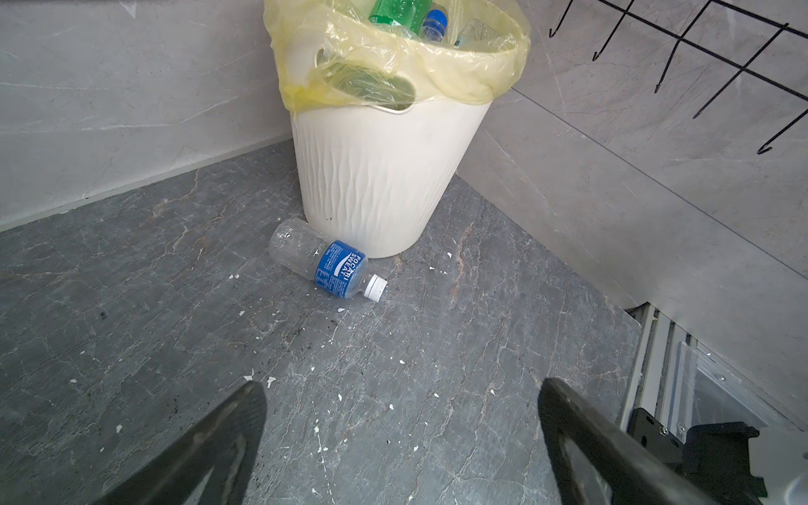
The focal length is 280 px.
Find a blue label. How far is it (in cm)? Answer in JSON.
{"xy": [341, 260], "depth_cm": 36.2}
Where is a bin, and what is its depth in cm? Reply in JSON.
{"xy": [388, 99], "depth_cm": 23.5}
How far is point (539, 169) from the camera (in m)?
0.57
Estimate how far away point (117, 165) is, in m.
0.42
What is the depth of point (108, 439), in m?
0.27
